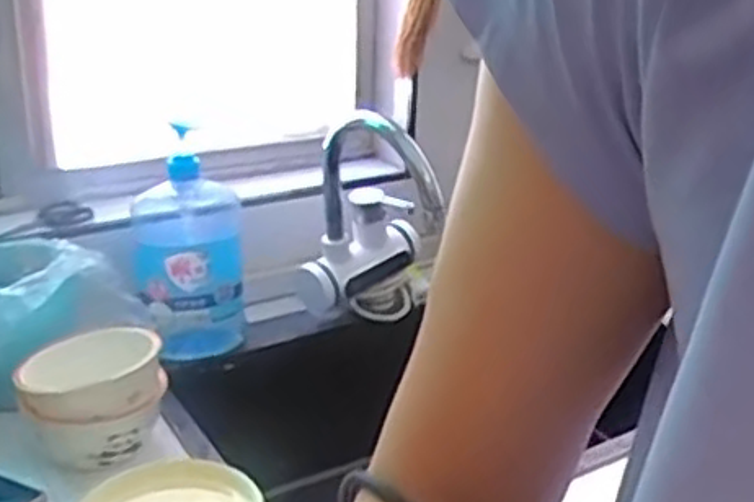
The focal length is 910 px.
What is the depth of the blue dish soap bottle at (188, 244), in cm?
103.7
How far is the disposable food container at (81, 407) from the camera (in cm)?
85.6
